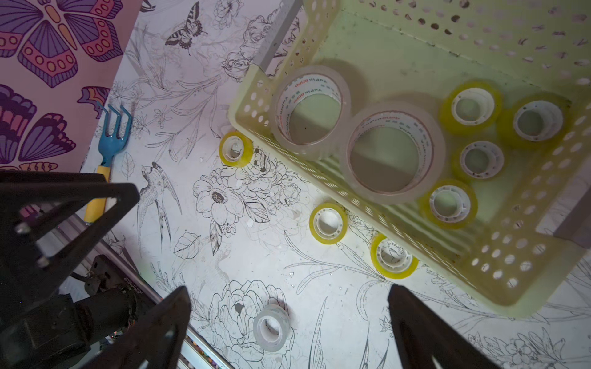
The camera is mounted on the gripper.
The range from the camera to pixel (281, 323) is 10 in.
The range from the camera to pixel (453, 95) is 9 in.
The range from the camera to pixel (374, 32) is 10 in.
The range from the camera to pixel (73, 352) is 10 in.
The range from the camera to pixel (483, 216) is 9 in.
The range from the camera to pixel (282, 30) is 9 in.
